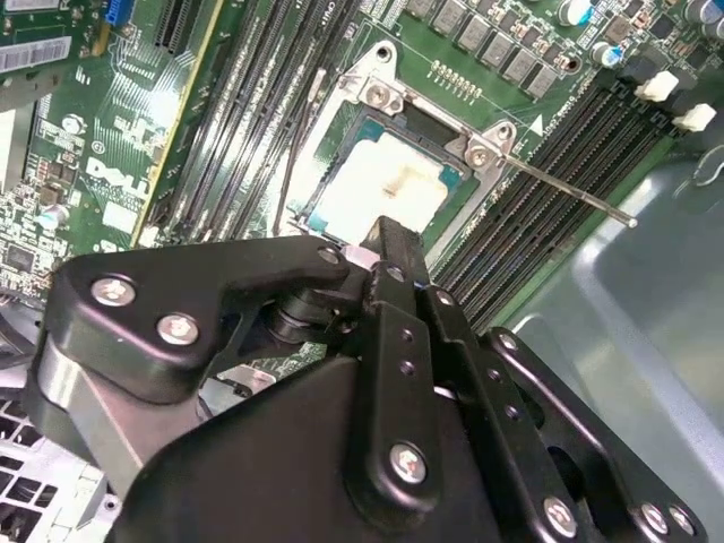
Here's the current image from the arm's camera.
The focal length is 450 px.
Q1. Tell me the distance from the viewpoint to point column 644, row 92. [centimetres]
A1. It's 15.4 centimetres away.

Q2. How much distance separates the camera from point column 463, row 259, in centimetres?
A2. Point column 463, row 259 sits about 20.7 centimetres away.

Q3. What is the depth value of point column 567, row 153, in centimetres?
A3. Looks like 18.1 centimetres.

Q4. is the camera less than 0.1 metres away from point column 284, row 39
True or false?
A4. false

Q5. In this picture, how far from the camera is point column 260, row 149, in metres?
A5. 0.181 metres.

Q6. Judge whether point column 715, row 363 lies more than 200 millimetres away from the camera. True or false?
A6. false

